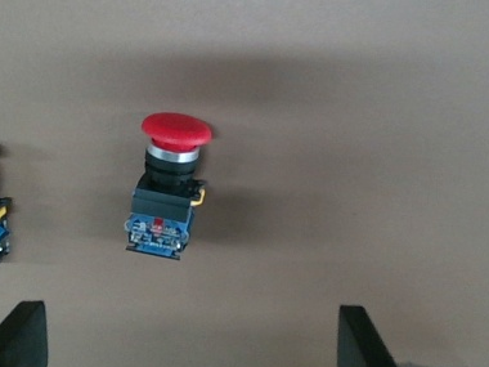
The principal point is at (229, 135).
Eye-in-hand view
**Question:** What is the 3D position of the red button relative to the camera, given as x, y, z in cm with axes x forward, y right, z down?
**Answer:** (27.0, -2.9, -0.1)

